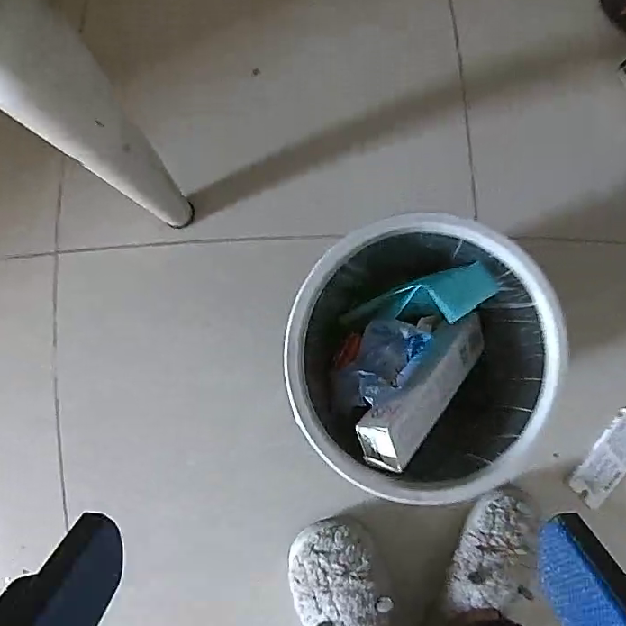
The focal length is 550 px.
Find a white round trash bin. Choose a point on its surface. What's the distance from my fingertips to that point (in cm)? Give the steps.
Where the fingertips would meet: pixel (325, 506), depth ~ 13.1 cm
White round trash bin: pixel (485, 431), depth ~ 52.0 cm
Forward = object depth - fingertip depth = 52.0 - 13.1 = 38.9 cm
Right of the fingertips ~ 15.5 cm
Down from the fingertips ~ 3.2 cm
Distance = sqrt(forward**2 + right**2 + down**2) = sqrt(38.9**2 + 15.5**2 + 3.2**2) = 42.0 cm
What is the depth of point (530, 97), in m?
0.72
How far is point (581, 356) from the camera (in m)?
0.72
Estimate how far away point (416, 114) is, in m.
0.72
